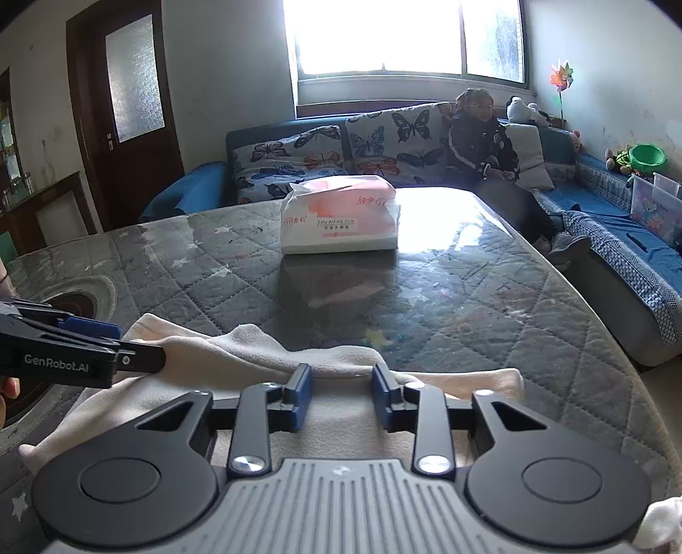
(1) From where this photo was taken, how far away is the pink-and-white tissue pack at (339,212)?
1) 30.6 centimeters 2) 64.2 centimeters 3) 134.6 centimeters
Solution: 1) 30.6 centimeters
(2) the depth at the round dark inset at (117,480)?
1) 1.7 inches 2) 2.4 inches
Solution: 1) 1.7 inches
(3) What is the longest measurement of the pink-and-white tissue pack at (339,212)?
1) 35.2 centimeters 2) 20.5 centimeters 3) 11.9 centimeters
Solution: 3) 11.9 centimeters
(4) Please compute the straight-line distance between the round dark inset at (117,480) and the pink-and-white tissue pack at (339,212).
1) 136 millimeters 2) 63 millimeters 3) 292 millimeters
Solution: 3) 292 millimeters
